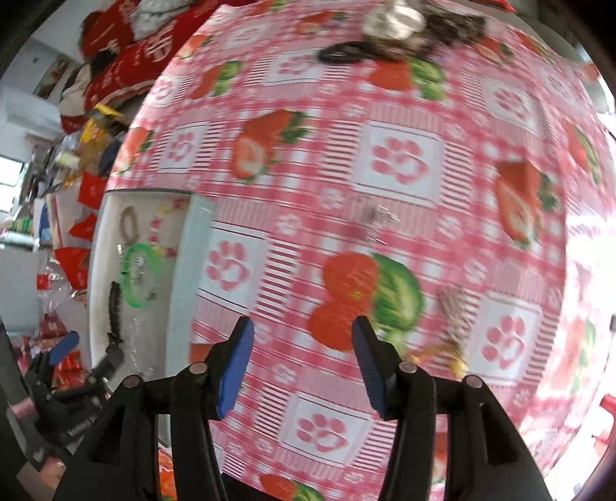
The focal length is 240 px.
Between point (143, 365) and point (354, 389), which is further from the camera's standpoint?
point (143, 365)

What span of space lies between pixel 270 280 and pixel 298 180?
0.292 ft

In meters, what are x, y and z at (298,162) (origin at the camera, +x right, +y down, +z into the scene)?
(-0.003, -0.089, 0.197)

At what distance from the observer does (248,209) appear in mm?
208

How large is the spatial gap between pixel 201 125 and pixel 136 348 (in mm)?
300

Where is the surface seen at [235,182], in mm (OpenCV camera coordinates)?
(-66, -79, 216)

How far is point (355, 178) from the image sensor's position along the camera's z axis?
0.181 meters

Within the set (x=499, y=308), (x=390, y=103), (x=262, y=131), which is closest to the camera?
(x=499, y=308)

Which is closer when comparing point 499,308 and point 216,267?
point 499,308

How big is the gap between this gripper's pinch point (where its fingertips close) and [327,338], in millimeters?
57

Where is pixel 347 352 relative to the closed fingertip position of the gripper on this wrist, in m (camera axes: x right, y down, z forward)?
(0.034, 0.033, 0.044)

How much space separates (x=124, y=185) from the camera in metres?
0.279

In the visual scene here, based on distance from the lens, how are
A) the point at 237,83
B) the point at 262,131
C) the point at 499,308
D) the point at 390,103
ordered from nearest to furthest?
the point at 499,308, the point at 390,103, the point at 262,131, the point at 237,83

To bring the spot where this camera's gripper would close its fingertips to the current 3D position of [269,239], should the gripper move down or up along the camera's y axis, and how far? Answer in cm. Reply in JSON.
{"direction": "up", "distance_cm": 5.6}

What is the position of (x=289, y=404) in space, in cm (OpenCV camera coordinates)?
(-1.2, 12.5, 18.3)

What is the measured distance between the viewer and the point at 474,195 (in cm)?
15.0

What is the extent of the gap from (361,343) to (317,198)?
13.2 cm

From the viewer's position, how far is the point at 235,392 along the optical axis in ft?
0.243

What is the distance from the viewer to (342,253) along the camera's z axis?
18.1 centimetres

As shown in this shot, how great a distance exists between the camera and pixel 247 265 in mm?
204

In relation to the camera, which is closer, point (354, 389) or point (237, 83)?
point (354, 389)

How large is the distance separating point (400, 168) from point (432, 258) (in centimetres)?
7.7

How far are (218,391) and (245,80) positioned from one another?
12.79 inches

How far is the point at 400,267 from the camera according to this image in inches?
6.55

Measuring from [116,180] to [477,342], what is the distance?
48.7 centimetres

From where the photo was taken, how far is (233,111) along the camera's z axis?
0.229 meters

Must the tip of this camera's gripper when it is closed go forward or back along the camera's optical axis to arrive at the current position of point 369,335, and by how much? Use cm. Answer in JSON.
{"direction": "back", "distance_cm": 4.1}
